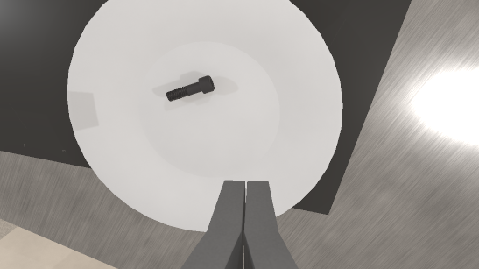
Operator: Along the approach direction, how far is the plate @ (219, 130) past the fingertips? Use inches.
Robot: about 3.5 inches
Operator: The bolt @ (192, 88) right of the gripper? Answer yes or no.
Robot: no
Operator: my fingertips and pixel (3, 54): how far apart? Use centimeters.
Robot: about 22.3 centimeters
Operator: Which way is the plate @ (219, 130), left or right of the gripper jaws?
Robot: left
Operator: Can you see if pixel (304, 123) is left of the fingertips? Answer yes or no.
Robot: no
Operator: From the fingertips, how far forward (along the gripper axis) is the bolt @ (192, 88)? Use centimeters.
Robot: about 7.9 centimeters
